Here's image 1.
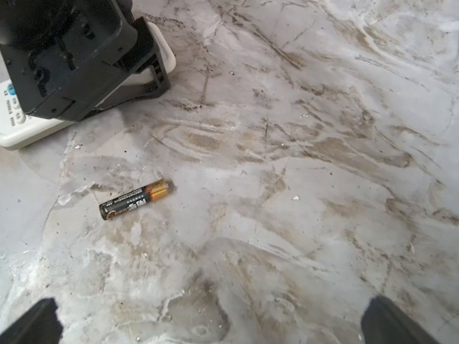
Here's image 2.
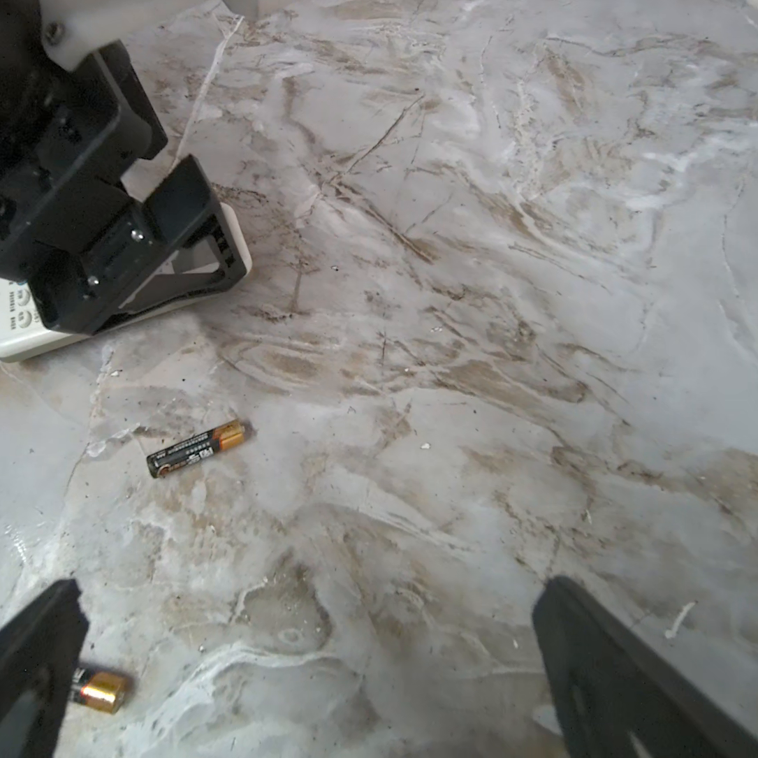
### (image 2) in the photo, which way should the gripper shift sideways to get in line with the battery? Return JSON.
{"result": "left"}

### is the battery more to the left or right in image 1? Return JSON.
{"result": "left"}

